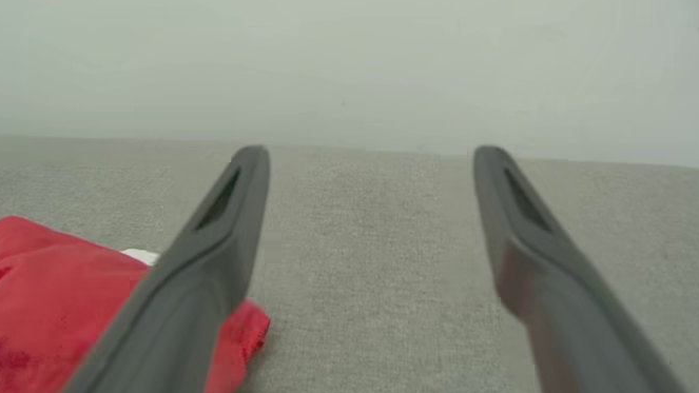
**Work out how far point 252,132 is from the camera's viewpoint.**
The camera is 27.3 in from point 252,132.

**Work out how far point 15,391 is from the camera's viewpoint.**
The camera is 7.8 in from point 15,391.

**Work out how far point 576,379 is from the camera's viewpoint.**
The camera is 2.6 in from point 576,379.

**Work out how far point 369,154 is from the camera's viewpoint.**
The camera is 19.6 in from point 369,154.

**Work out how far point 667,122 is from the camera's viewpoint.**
The camera is 24.2 in from point 667,122.

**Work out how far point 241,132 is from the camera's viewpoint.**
The camera is 27.3 in from point 241,132.

